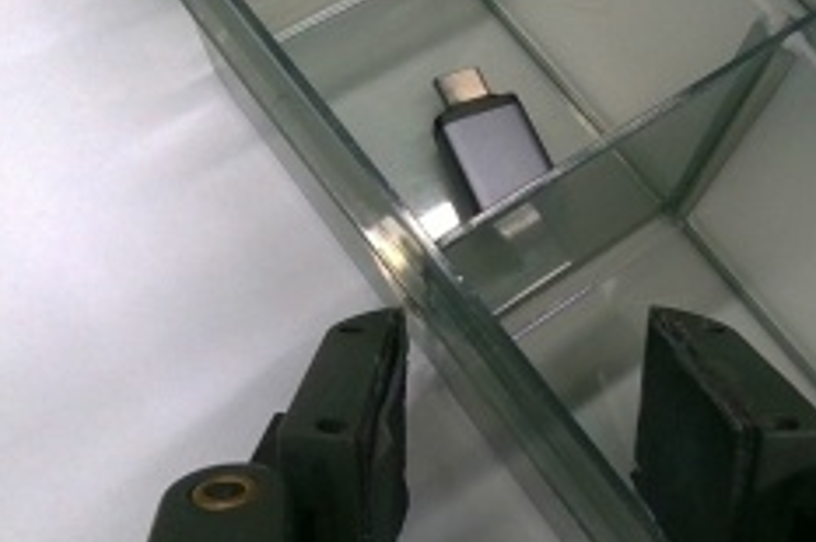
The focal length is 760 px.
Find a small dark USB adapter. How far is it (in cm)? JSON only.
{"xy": [488, 141], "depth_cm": 11.5}
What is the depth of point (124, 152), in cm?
12.1
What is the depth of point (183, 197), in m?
0.119
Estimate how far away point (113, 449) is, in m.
0.106
